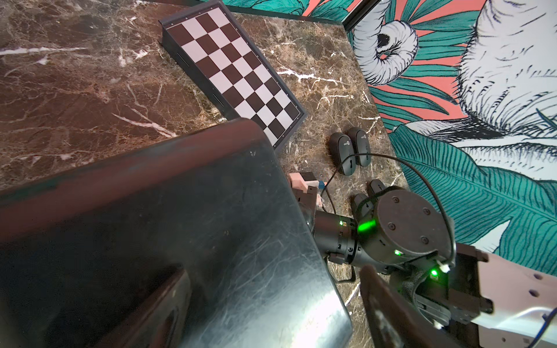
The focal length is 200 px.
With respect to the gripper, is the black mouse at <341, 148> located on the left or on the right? The answer is right.
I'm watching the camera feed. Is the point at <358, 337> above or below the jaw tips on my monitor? The point at <358, 337> appears below the jaw tips in the picture.
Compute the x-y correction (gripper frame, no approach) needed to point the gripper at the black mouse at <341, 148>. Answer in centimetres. Move the gripper 14.8 cm to the right and 6.7 cm down.
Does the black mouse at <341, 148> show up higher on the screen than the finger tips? Yes.
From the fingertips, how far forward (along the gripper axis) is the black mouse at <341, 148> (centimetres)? Something like 33.8 cm.
